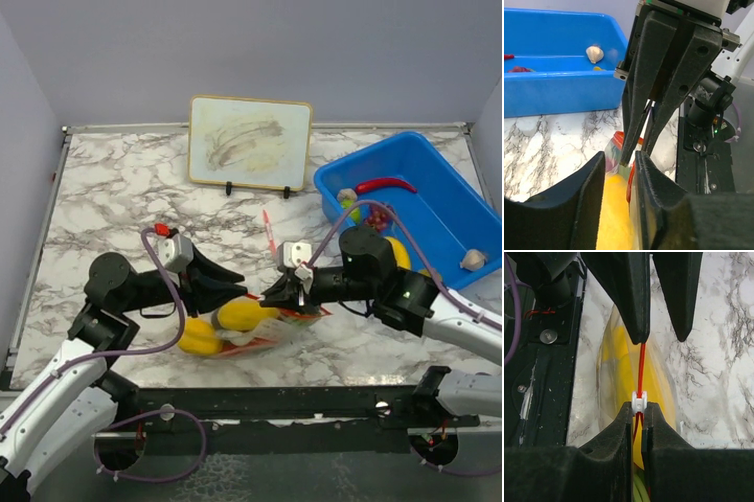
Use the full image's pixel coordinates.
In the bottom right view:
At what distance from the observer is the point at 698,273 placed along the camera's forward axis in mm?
113

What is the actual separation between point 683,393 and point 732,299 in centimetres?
24.4

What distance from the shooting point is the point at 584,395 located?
374 millimetres

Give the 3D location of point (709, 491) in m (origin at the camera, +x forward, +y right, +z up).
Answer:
(0.029, 0.011, -0.015)

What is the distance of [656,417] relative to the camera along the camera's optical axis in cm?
11.0

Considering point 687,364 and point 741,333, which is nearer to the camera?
point 687,364

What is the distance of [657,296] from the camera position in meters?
0.457

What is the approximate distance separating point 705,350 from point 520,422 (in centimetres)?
33.1

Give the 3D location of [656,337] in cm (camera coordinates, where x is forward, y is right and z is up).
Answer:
(41.8, 5.2, 7.3)

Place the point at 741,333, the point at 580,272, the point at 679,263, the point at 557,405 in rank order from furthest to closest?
the point at 580,272, the point at 741,333, the point at 557,405, the point at 679,263

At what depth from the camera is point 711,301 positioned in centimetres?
45.4

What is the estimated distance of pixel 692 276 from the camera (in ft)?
0.365

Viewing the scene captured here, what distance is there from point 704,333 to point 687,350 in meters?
0.054

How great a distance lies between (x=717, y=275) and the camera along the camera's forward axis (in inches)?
19.03

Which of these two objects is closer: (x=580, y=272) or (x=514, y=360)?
(x=514, y=360)

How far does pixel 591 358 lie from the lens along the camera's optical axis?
40.1 cm

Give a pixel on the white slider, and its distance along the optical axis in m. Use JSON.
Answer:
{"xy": [638, 402], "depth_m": 0.134}

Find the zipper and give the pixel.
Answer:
(641, 372)

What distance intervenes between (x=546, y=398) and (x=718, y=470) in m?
0.370
